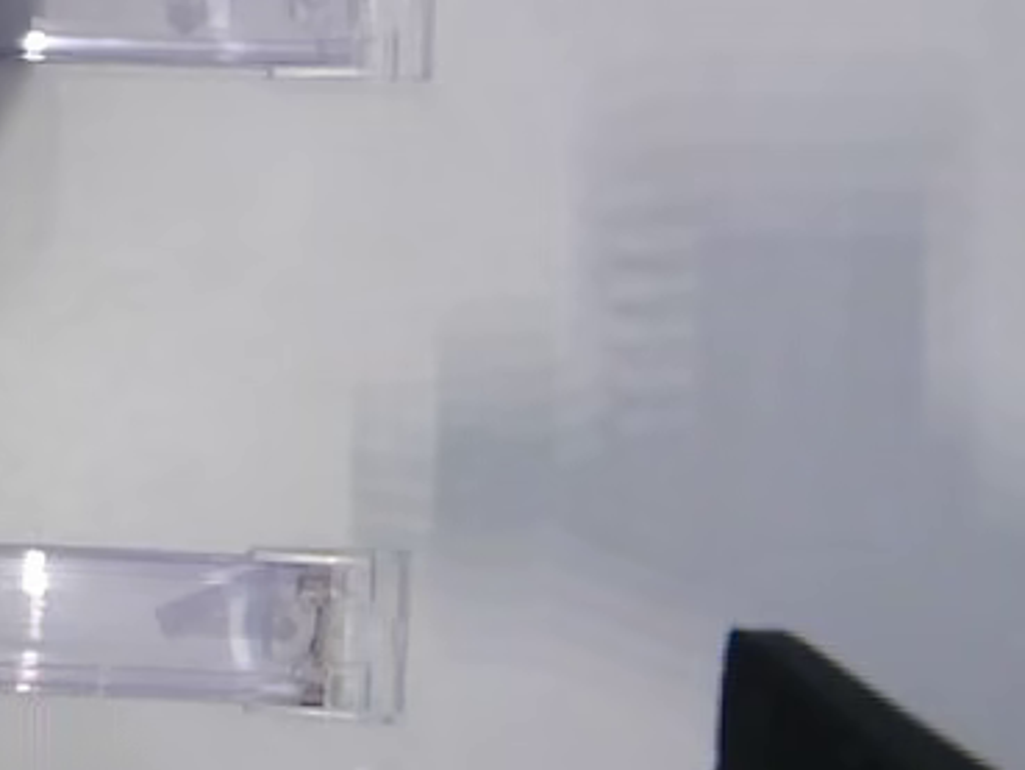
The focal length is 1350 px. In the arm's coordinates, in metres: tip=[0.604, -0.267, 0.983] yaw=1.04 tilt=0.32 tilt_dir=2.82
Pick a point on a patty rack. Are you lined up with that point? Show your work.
Patty rack: pixel (120, 624)
Spot straight below the gripper: (395, 495)
Gap right in the picture: about -0.066 m
Gap up in the picture: about -0.030 m
Picture right, in the arm's axes = (cos(yaw), sin(yaw)) = (cos(1.04), sin(1.04)) = (0.506, 0.862)
Picture up, in the arm's axes = (-sin(yaw), cos(yaw)) = (-0.862, 0.506)
Move = gap right * picture right + gap up * picture up = -0.066 * (0.506, 0.862) + (-0.030) * (-0.862, 0.506) = (-0.008, -0.072) m
Goal = tip + move = (0.604, -0.267) + (-0.008, -0.072) = (0.596, -0.339) m
Length of the move = sqrt((-0.008)^2 + (-0.072)^2) = 0.072 m
Lined up (within 0.02 m)? 0.072 >= 0.02, so no
